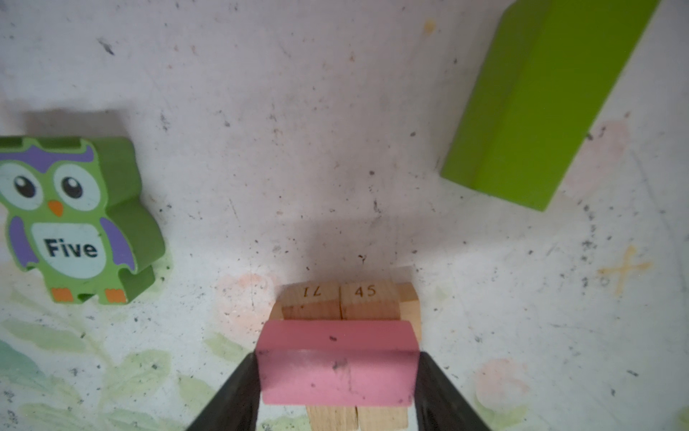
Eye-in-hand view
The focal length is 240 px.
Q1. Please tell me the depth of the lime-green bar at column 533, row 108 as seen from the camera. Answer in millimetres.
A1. Approximately 75 millimetres

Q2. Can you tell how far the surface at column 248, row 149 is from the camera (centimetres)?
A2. Approximately 10.8 centimetres

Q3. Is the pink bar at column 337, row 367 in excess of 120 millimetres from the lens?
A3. No

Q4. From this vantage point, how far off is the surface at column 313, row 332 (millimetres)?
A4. Approximately 94 millimetres

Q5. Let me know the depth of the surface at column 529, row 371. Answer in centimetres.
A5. Approximately 14.8 centimetres

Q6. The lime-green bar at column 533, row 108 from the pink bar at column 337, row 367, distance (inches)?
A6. Approximately 4.1 inches

